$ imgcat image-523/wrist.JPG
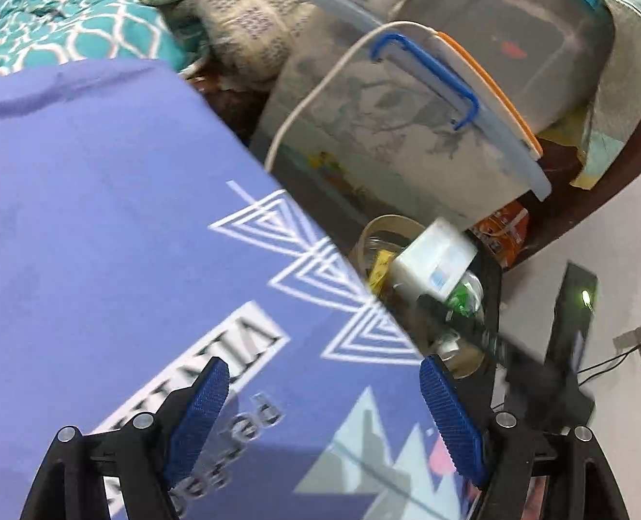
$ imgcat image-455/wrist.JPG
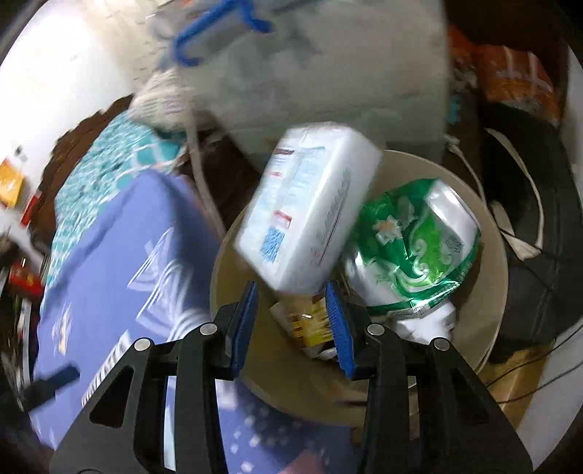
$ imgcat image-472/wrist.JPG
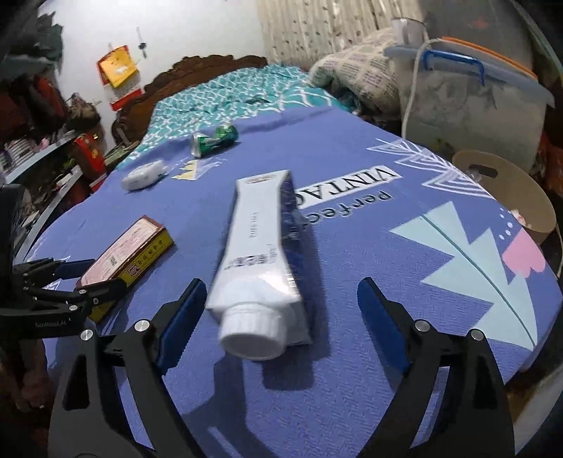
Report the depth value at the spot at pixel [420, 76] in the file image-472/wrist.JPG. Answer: about 33.7 cm
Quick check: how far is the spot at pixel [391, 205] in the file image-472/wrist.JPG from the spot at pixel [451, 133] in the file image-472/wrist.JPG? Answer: about 39.3 cm
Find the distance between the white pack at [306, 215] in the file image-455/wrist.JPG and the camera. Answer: about 11.0 cm
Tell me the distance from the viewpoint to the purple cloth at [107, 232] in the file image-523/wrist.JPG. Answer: about 15.8 cm
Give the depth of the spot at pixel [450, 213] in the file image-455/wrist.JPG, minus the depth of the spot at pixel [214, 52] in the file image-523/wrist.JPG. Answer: -33.4 cm
